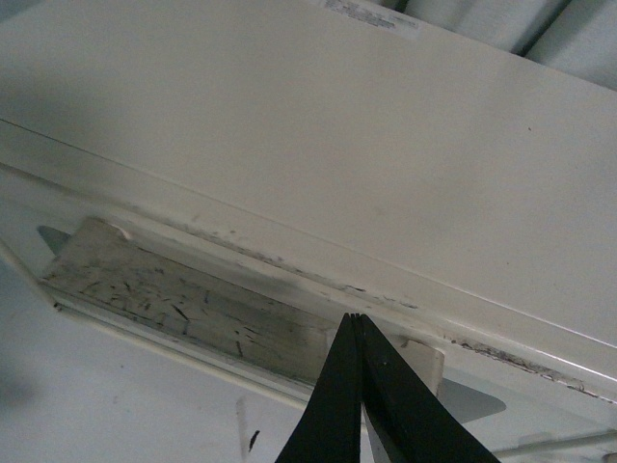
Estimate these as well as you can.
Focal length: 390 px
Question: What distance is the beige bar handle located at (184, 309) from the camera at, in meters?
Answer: 0.123 m.

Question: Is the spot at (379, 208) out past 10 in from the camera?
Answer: No.

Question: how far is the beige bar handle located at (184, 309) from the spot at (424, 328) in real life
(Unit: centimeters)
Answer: 7.8 cm.

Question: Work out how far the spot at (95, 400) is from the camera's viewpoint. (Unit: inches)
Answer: 10.5 in.

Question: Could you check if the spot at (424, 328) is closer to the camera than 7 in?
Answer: Yes.

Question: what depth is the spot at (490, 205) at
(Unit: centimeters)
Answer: 15.3 cm.

